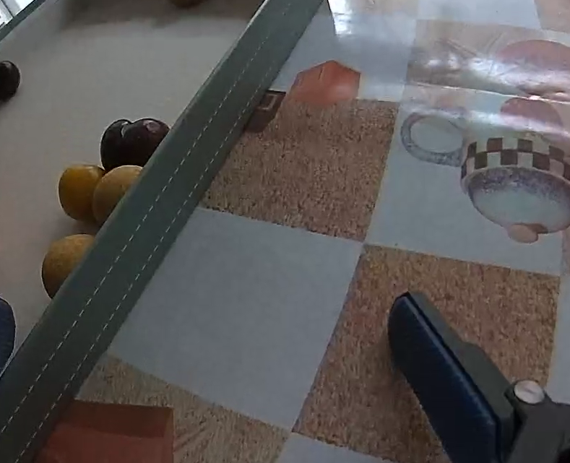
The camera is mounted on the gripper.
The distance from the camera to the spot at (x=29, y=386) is 106 millimeters.
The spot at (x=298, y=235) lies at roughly 145 millimeters from the camera.
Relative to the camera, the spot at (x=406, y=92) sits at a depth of 170 millimeters.
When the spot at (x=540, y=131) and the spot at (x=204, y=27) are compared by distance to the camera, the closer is the spot at (x=540, y=131).
